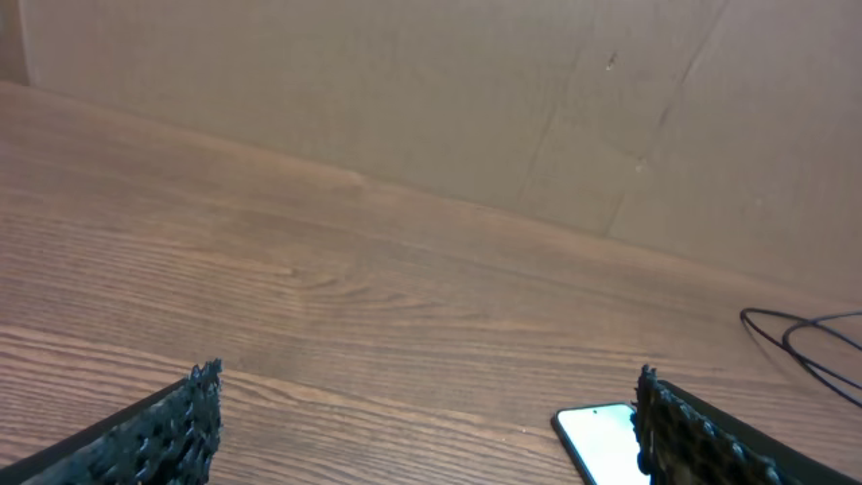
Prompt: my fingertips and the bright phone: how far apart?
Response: around 273mm

